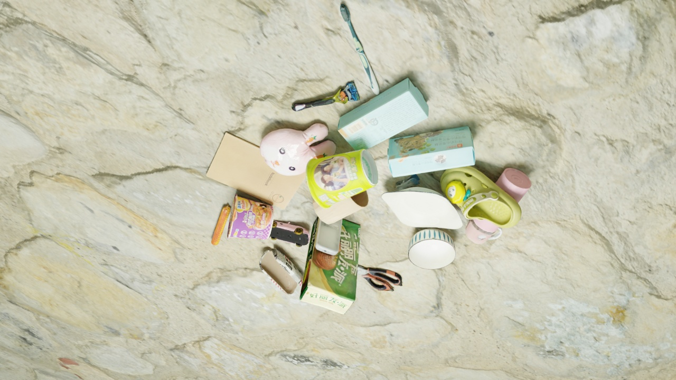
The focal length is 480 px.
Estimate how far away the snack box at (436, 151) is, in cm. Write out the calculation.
Opposite edges: (388, 158), (473, 144)
Actual size ≈ 18.0 cm
Size in pixels = √((473 − 388)² + (158 − 144)²) = 86 px
Depth = focal length × actual size / size in pixels = 480 × 18.0 / 86 = 100.5 cm
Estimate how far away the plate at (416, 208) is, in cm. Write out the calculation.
Opposite edges: (381, 196), (462, 225)
Actual size ≈ 19.7 cm
Size in pixels = √((462 − 381)² + (225 − 196)²) = 86 px
Depth = focal length × actual size / size in pixels = 480 × 19.7 / 86 = 110.0 cm
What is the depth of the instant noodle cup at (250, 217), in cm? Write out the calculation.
Opposite edges: (230, 218), (273, 218)
Actual size ≈ 10.4 cm
Size in pixels = 273 − 230 = 43 px
Depth = focal length × actual size / size in pixels = 480 × 10.4 / 43 = 116.1 cm
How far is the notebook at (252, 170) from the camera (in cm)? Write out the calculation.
Opposite edges: (215, 153), (297, 190)
Actual size ≈ 21.2 cm
Size in pixels = √((297 − 215)² + (190 − 153)²) = 90 px
Depth = focal length × actual size / size in pixels = 480 × 21.2 / 90 = 113.1 cm
